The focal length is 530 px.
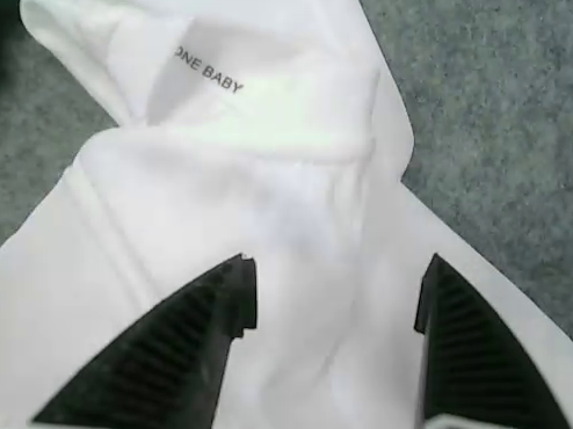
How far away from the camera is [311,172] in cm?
18.2

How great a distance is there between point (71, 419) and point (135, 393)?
0.010m

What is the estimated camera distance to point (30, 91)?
17.6 centimetres

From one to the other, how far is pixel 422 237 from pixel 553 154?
0.181 ft

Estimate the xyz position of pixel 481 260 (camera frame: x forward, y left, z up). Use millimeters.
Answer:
(191, -71, -17)

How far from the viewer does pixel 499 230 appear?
19.0 cm

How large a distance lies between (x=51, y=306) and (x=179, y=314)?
0.325 feet

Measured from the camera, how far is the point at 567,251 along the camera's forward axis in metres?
0.193

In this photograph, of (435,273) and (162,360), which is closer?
(162,360)

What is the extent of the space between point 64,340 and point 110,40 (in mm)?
105

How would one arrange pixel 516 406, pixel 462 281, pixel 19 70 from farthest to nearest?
pixel 19 70, pixel 462 281, pixel 516 406

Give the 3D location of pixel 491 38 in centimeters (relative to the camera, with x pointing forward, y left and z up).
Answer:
(18.1, -7.1, 6.1)

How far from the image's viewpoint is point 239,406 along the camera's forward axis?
0.191 meters

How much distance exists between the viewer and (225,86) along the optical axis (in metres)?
0.179

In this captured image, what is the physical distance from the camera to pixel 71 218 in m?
0.182

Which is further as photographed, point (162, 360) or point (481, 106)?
point (481, 106)

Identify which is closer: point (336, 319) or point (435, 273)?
point (435, 273)

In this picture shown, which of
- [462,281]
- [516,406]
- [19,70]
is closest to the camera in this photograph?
[516,406]

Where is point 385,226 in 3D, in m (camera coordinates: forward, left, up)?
(0.187, -0.035, -0.004)

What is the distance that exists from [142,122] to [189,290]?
83 mm

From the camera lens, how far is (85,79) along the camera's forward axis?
17.7 cm

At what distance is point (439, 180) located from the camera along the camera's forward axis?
18.7cm

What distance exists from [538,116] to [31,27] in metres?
0.176
